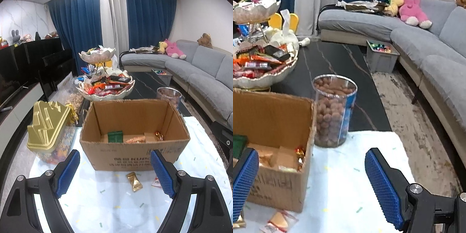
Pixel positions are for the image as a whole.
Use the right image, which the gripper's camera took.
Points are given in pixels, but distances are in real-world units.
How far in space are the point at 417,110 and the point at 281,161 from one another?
120.5 centimetres

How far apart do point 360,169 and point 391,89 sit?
122.1 centimetres

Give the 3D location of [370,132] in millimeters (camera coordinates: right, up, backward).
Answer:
(56, -42, -502)

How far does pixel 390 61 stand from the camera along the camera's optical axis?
65.81 inches

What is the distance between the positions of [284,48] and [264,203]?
1.561 feet

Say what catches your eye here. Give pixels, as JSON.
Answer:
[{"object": "clear snack packet", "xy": [279, 221]}]

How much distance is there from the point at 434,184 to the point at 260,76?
0.94 metres

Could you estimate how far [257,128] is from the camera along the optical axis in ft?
1.17

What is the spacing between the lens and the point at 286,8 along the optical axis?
82.44 inches

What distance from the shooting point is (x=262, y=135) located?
36.9 cm

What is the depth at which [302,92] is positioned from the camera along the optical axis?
0.60 m

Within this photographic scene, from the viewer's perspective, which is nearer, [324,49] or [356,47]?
[324,49]

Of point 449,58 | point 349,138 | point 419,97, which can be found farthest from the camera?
point 419,97

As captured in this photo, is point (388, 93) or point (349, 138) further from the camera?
point (388, 93)

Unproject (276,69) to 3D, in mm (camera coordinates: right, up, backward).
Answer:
(-201, 131, -488)

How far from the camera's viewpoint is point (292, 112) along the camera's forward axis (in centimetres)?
32.8

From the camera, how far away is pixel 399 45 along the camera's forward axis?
154.8cm

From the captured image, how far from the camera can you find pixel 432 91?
1139 millimetres
